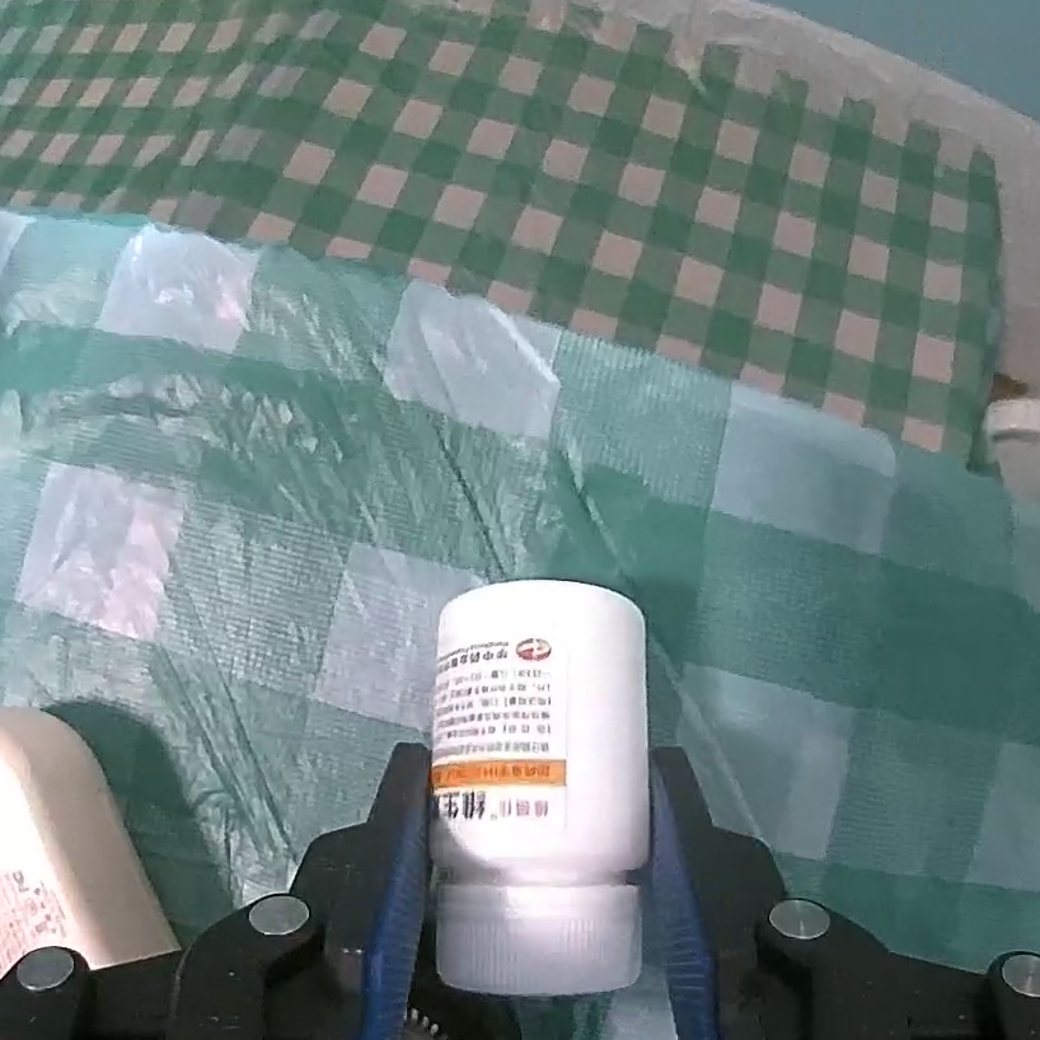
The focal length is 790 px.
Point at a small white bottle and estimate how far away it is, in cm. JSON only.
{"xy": [538, 827], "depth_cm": 9.2}
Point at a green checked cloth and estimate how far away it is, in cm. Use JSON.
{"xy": [163, 488], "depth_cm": 13.9}
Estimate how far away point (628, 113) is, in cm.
53.2
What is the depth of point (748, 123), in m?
0.53
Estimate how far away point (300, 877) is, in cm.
8.4
